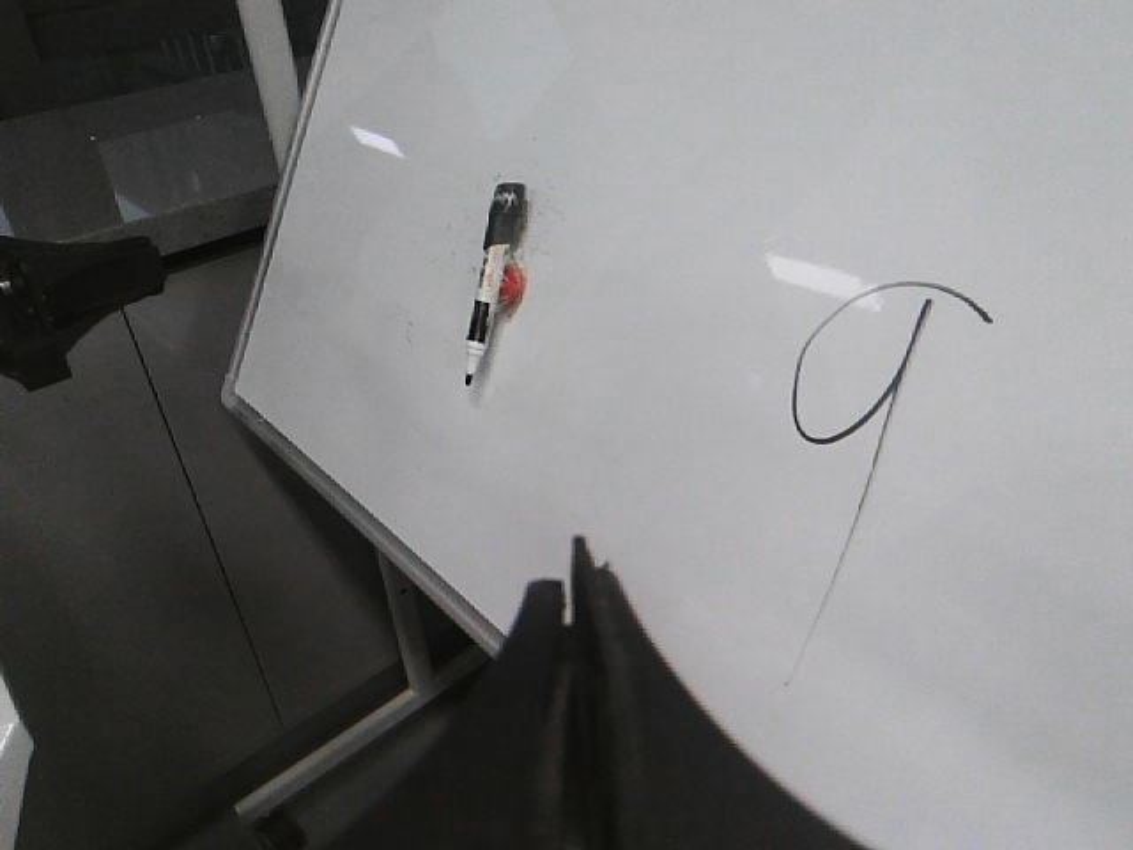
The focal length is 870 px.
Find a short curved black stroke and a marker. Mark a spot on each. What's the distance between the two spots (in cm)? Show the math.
Short curved black stroke: at (903, 284), depth ≈ 41.5 cm
Marker: at (508, 202), depth ≈ 59.0 cm
Offset across the image ≈ 21.3 cm
Depth offset = 59.0 - 41.5 = 17.5 cm
Distance = √(offset across the image² + depth offset²) = √(21.3² + 17.5²) = 27.6 cm
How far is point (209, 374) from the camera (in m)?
0.97
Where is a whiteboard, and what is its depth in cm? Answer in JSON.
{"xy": [737, 167], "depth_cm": 48.6}
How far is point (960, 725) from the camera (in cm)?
37.9
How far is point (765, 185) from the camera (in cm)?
47.3
